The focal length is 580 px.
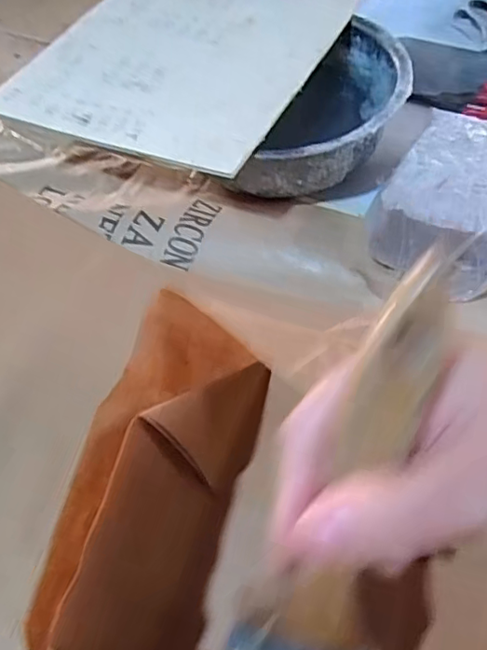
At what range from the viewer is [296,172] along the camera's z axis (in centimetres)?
46.9

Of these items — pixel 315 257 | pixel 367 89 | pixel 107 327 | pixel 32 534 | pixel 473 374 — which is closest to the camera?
pixel 473 374

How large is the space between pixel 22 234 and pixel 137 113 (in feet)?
0.477

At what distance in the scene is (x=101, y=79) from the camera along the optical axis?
0.509m

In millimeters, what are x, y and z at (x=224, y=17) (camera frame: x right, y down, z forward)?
(-17, -291, 562)

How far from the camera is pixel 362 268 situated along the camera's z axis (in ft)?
1.514

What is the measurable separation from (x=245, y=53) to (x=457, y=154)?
21.3 cm

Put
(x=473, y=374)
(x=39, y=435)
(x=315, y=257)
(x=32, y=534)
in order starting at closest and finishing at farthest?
1. (x=473, y=374)
2. (x=32, y=534)
3. (x=39, y=435)
4. (x=315, y=257)

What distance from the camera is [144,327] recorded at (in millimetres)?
266

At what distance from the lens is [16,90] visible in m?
0.506

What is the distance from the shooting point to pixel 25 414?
0.338 m

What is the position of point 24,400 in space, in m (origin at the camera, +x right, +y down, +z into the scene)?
(-0.127, 0.044, 0.342)

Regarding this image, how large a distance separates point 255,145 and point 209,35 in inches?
6.94

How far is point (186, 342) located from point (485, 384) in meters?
0.161

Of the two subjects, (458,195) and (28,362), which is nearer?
(28,362)

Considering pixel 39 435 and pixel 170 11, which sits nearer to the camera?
pixel 39 435

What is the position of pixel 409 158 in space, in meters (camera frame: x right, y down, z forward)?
(0.131, -0.131, 0.452)

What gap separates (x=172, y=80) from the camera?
0.503 meters

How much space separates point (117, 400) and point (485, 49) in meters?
0.606

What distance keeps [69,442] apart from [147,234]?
8.80 inches

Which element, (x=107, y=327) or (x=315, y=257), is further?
(x=315, y=257)

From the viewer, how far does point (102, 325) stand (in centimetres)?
37.3

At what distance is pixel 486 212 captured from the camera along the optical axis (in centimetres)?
40.1
